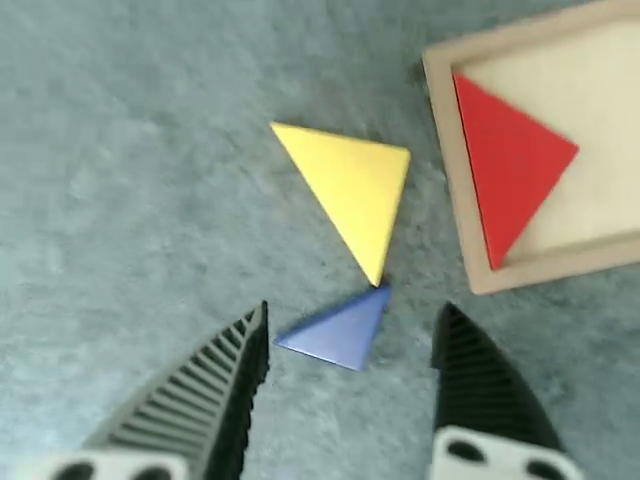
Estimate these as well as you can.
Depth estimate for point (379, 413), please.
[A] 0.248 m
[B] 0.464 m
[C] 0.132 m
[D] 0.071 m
[A] 0.248 m
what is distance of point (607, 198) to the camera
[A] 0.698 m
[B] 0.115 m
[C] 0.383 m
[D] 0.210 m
[D] 0.210 m
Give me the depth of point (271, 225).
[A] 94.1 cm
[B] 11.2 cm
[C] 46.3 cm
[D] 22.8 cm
[D] 22.8 cm
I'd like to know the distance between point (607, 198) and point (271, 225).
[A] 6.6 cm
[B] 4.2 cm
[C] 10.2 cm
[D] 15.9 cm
[D] 15.9 cm
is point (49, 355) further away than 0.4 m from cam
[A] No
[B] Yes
[A] No
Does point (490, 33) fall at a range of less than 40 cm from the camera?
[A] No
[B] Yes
[B] Yes
